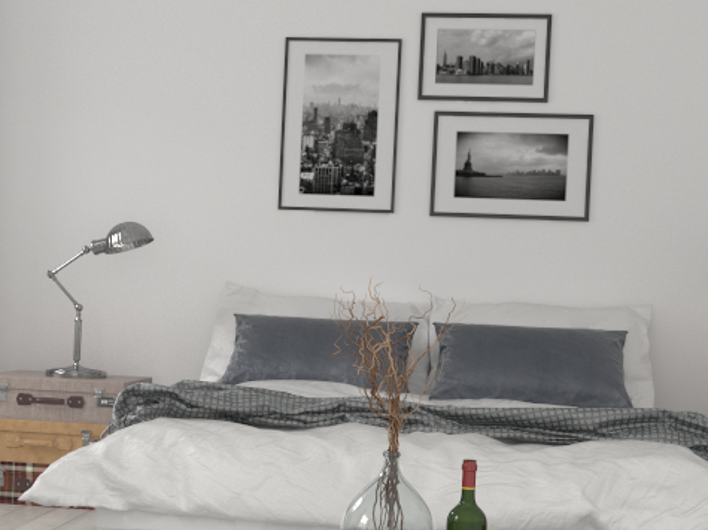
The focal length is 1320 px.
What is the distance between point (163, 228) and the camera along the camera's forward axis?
629 cm

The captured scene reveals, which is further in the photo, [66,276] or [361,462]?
[66,276]

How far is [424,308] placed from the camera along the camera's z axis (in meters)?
6.08

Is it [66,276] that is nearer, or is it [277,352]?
[277,352]

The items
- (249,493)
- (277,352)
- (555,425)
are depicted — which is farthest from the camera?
(277,352)

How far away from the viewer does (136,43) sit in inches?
249

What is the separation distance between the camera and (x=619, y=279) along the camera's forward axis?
611 centimetres

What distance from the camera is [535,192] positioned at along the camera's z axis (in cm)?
614

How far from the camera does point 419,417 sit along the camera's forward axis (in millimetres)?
4282

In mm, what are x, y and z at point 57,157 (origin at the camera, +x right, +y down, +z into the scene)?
(-1435, -523, 6346)

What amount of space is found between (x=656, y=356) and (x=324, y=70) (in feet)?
6.62

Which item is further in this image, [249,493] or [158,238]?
[158,238]

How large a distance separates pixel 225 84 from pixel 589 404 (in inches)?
90.2

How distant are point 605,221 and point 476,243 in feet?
1.94

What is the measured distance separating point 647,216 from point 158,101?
2341mm

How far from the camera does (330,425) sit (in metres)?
4.32

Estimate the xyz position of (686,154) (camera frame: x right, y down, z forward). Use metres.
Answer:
(1.49, -0.50, 6.10)

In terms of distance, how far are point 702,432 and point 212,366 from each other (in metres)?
2.33

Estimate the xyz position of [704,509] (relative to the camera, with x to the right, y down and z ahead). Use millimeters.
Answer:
(968, 681, 3705)

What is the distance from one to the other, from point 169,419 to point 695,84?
10.3ft

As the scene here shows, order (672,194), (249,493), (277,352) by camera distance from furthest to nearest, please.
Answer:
(672,194), (277,352), (249,493)

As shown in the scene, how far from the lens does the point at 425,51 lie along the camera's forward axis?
621cm

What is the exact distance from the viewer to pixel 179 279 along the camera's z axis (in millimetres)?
6277
